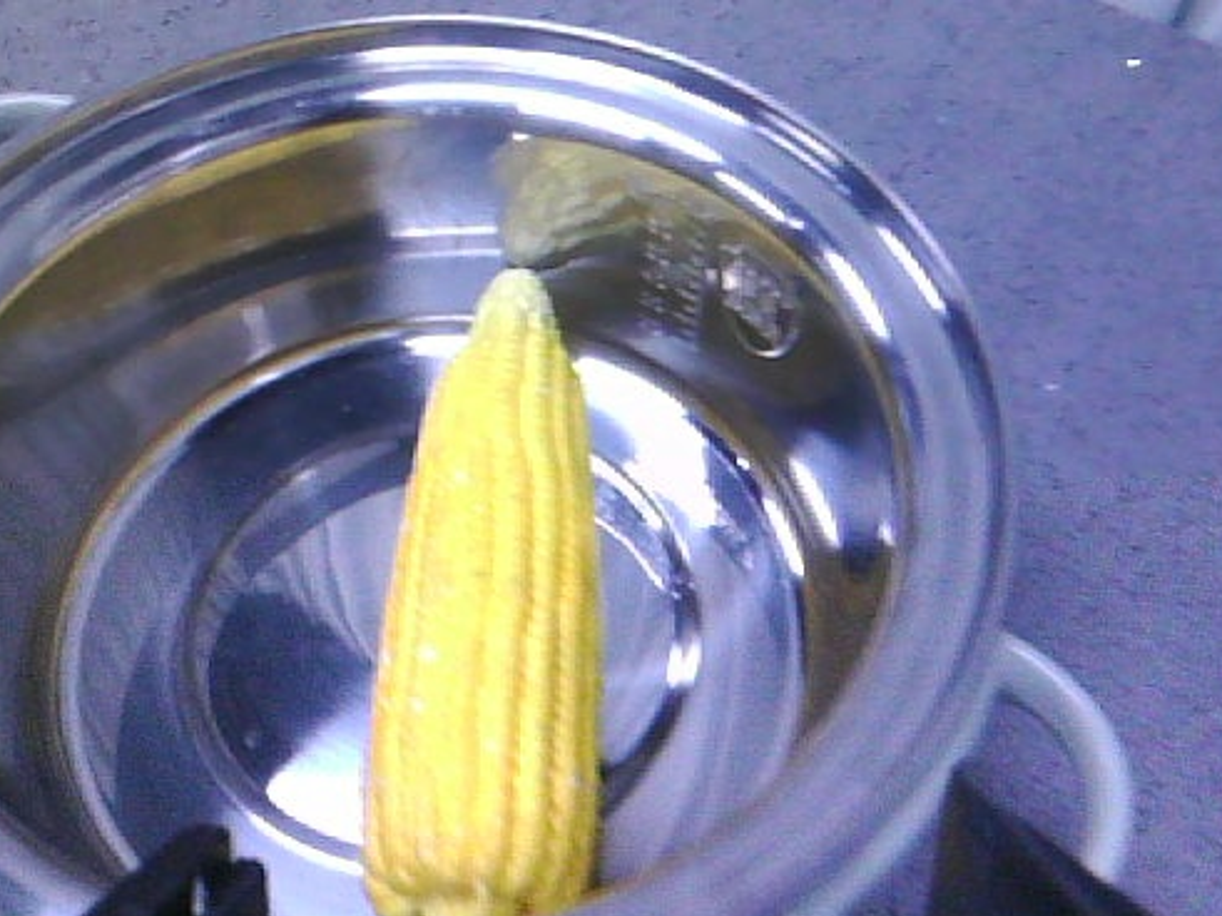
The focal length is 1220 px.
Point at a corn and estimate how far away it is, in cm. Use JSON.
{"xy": [489, 673], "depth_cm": 25.3}
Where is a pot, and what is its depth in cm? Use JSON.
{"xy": [95, 459], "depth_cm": 30.5}
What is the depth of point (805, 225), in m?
0.275
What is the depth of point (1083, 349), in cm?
41.5
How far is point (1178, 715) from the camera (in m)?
0.351
